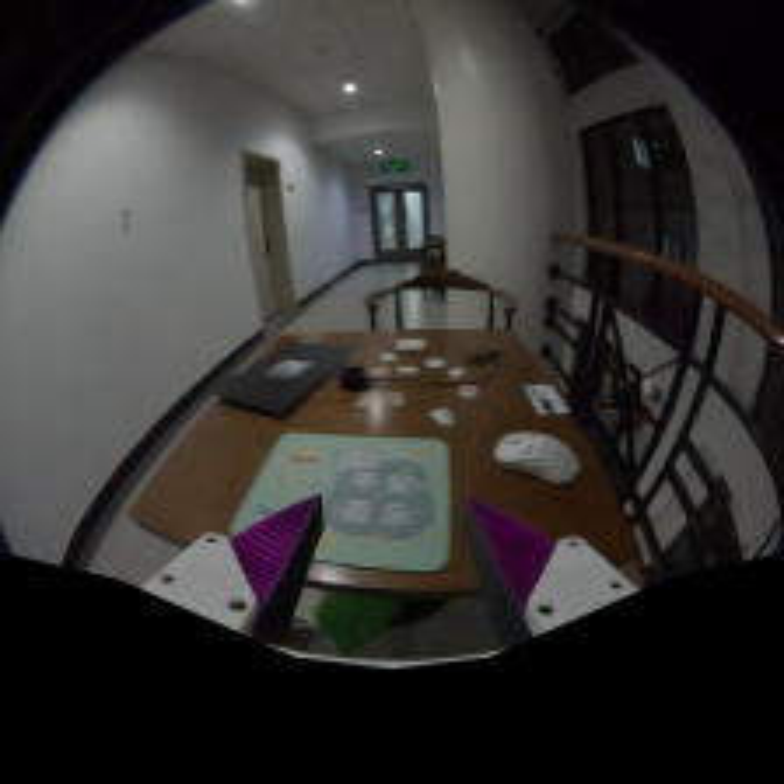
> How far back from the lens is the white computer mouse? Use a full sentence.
The camera sees the white computer mouse at a depth of 35.4 cm.
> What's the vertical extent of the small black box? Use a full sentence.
In this pose, the height of the small black box is 3.0 cm.
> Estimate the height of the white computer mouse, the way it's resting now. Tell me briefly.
The white computer mouse stands 3.8 cm high.
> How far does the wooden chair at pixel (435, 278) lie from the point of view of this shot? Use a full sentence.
The distance from the camera to the wooden chair at pixel (435, 278) comes out to 143.9 cm.
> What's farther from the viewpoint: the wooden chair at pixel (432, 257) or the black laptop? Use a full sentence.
Of the two, the wooden chair at pixel (432, 257) and the black laptop, the farther is the wooden chair.
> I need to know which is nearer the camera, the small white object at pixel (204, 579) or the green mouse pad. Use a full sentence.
Measured from the camera, the closer of the small white object at pixel (204, 579) and the green mouse pad is the small white object.
